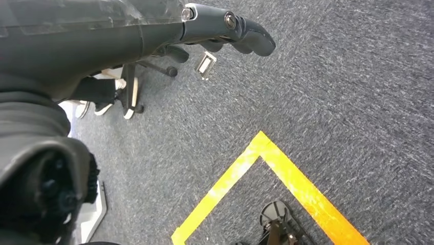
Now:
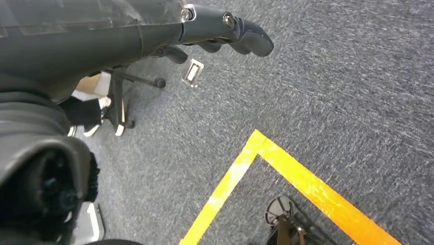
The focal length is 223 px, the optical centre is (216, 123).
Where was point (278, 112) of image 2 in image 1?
[285, 116]
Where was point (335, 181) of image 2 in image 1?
[333, 194]
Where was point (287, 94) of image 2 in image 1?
[296, 99]
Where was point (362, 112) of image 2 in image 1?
[370, 128]
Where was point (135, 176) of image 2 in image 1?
[139, 160]
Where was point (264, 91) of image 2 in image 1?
[273, 93]
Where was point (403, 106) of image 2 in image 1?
[413, 128]
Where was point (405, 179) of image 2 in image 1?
[404, 202]
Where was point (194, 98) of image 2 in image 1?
[204, 91]
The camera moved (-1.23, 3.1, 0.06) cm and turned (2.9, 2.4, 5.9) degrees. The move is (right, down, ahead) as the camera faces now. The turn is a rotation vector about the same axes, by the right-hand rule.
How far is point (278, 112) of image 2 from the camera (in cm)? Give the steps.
In image 1: (285, 116)
Lens distortion: small
Without the rotation = (285, 116) rotated by (-2.9, -2.4, -5.9) degrees = (274, 121)
Shift in y = 121 - 112 = 9 px, too small to triangulate
Depth ≈ 74.8 cm
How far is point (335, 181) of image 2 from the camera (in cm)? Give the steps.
In image 1: (333, 194)
Lens distortion: small
Without the rotation = (333, 194) rotated by (-2.9, -2.4, -5.9) degrees = (330, 193)
Shift in y = 193 - 181 = 12 px
Pixels from centre = 193 - 123 = 70 px
Depth = (focal length * move down - pixels from centre * move ahead) / shift = (223 * 3.1 - 70 * 0.06) / 12 = (691.3 - 4.2) / 12 = 687.1 / 12 = 57.3 cm
